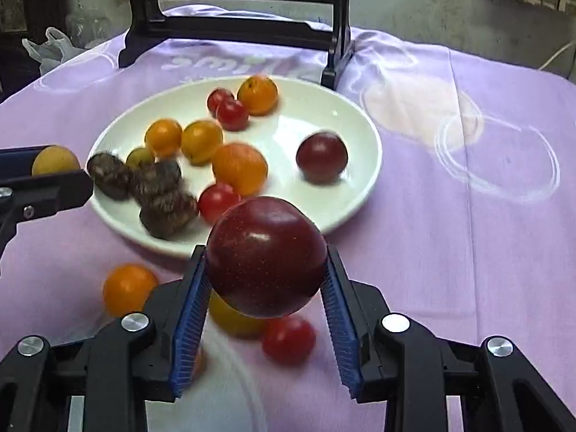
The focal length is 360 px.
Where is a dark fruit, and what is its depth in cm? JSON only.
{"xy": [266, 252], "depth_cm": 9.6}
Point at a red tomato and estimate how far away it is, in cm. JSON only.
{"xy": [288, 339], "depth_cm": 17.5}
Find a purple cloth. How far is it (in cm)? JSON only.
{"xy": [508, 216], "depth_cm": 25.3}
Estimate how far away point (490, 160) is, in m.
0.308
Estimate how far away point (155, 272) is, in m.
0.234
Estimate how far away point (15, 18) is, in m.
1.285
